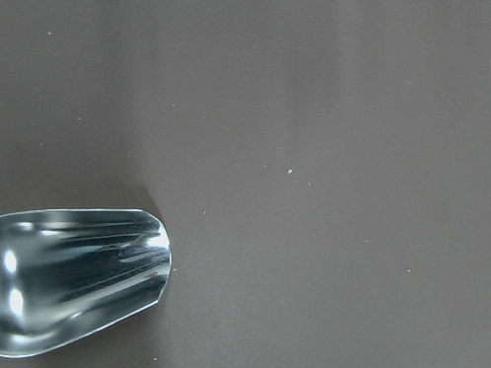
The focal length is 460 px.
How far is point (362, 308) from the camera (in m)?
0.349
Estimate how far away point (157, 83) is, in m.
0.331
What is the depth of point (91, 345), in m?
0.344
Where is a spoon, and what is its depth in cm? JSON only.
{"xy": [37, 279], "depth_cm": 31.2}
